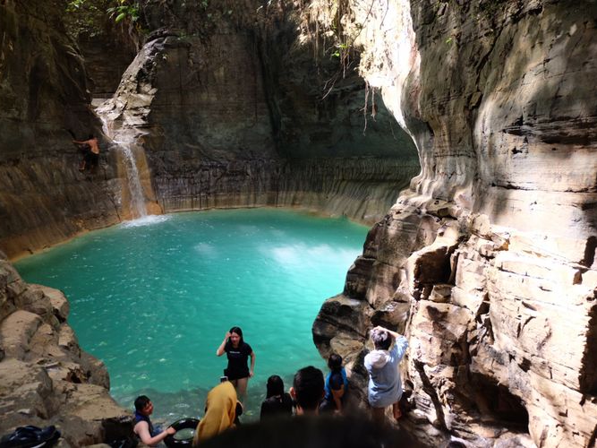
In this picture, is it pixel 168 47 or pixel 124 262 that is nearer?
pixel 124 262

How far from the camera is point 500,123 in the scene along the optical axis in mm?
3481

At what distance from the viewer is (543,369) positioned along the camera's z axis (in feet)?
9.56

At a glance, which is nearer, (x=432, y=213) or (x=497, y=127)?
(x=497, y=127)

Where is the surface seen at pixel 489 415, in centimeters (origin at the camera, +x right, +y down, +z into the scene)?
(161, 161, 354)

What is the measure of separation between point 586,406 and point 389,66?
5.42 m

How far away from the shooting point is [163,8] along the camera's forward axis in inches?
552

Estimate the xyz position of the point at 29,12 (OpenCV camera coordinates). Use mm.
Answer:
(-6399, -5029, 9621)

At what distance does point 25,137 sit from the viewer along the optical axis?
397 inches

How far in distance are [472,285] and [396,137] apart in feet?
30.7

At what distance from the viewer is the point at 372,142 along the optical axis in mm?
13340

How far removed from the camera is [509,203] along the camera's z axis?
3.46 m

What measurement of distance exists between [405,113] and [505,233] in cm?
305

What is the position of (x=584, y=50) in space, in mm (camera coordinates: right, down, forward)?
(1865, -1129, 2756)

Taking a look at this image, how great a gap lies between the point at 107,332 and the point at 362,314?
13.0 ft

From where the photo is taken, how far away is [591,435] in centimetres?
268

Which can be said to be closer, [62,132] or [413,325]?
[413,325]

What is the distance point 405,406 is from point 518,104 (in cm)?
290

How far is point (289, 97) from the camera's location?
14.3 metres

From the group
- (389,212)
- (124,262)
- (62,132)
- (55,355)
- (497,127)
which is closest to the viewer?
(497,127)

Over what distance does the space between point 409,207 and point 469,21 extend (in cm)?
218

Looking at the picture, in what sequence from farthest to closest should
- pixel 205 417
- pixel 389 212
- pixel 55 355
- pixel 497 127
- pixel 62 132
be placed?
pixel 62 132, pixel 389 212, pixel 55 355, pixel 497 127, pixel 205 417

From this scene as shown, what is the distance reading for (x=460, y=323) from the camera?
3749 mm
